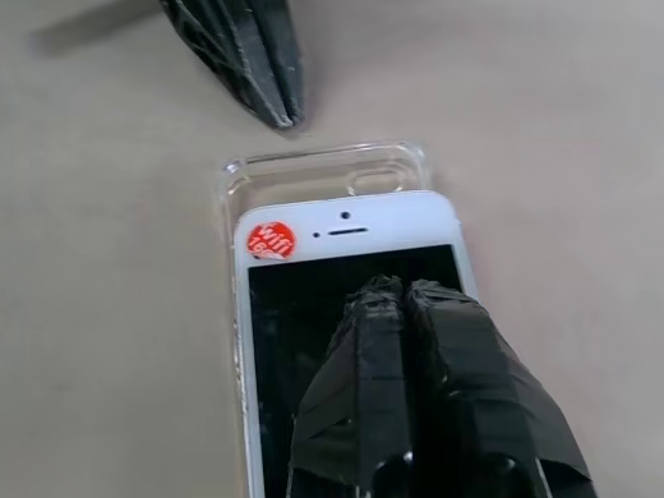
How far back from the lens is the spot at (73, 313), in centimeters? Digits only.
12.2
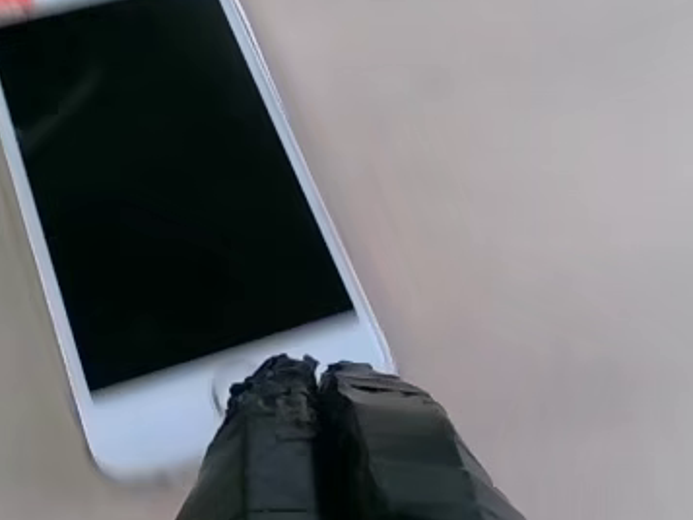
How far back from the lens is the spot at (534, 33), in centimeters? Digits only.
18.2
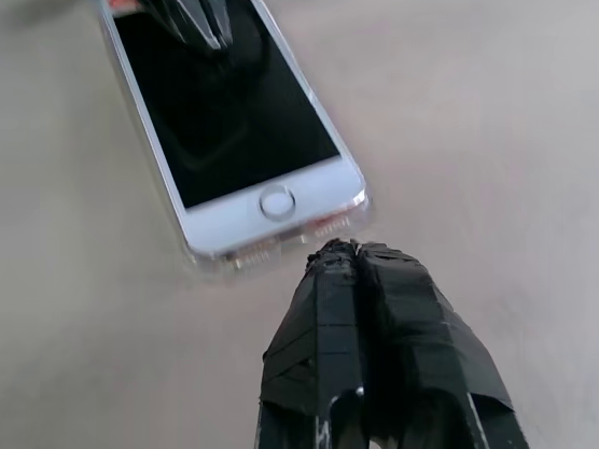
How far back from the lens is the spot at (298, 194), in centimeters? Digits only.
12.4
